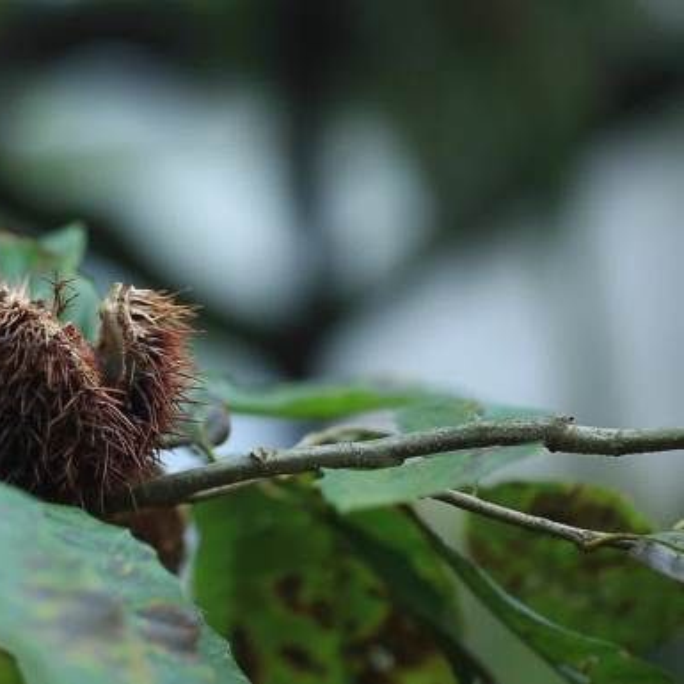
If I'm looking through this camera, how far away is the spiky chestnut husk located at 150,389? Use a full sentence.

The spiky chestnut husk located at 150,389 lies at roughly 47.0 cm from the camera.

